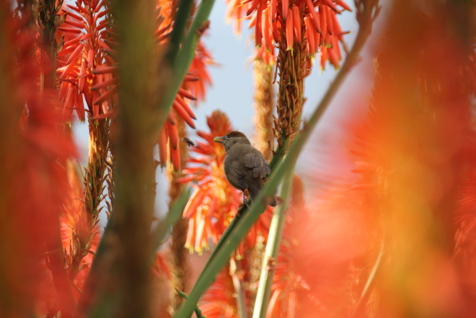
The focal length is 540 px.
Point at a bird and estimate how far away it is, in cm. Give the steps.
Location: (244, 165)
Edge pixels: (227, 133), (271, 206)
Size in the image = √((271 − 227)² + (206 − 133)²) = 85 px
Physical size ≈ 13.0 cm
Depth = focal length × physical size ÷ size in the image = 540 × 13.0 ÷ 85 = 82.6 cm
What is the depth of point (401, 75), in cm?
38.9
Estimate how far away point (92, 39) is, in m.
0.66
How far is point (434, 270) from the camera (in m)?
0.39
